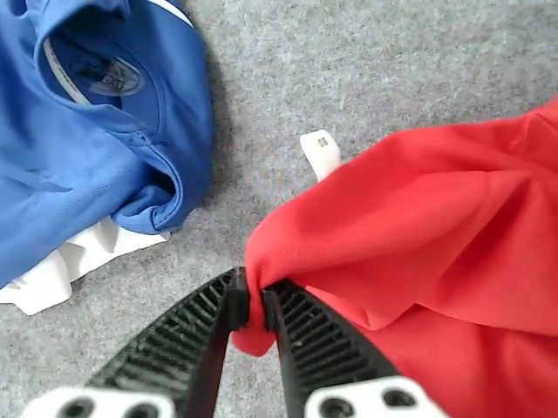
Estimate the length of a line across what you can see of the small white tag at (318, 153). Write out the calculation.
True size ~ 1.7 cm
Edges: (308, 159), (337, 144)
Size in pixels = sqrt((337 - 308)**2 + (159 - 144)**2) = 33 px
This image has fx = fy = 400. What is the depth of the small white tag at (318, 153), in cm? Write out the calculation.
Distance from the camera = focal length * true size / size in pixels = 400 * 1.7 / 33 = 20.6 cm
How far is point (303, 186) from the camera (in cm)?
21.3
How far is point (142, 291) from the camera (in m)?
0.232
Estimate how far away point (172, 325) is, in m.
0.098
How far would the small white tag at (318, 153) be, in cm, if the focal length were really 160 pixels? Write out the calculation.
Distance from the camera = focal length * true size / size in pixels = 160 * 1.7 / 33 = 8.2 cm
